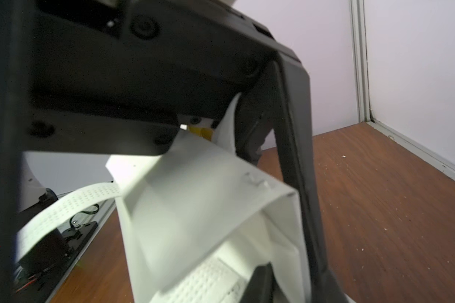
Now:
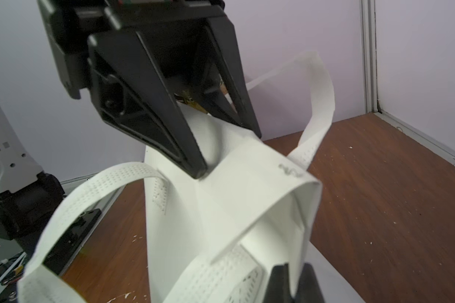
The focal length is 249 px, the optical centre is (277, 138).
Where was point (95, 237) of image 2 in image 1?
[91, 249]
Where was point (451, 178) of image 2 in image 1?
[440, 184]
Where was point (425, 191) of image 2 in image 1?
[415, 197]
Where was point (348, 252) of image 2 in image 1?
[341, 259]
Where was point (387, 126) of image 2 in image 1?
[379, 135]
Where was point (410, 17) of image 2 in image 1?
[397, 31]
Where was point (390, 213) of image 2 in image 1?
[382, 219]
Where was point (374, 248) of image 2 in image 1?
[365, 254]
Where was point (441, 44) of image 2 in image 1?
[427, 56]
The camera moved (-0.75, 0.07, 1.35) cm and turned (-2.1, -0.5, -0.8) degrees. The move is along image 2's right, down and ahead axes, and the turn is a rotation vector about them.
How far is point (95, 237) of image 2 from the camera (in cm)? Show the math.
In image 1: (91, 249)
Lens distortion: small, but non-square pixels can throw off triangulation
Estimated depth ≈ 49.3 cm
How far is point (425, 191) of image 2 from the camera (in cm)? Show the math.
In image 1: (415, 197)
Lens distortion: small
Corrected for the turn = (415, 197) rotated by (2.1, 0.5, 0.8) degrees = (416, 190)
Disparity in x = 416 - 425 = -9 px, too small to triangulate
Estimated depth ≈ 42.4 cm
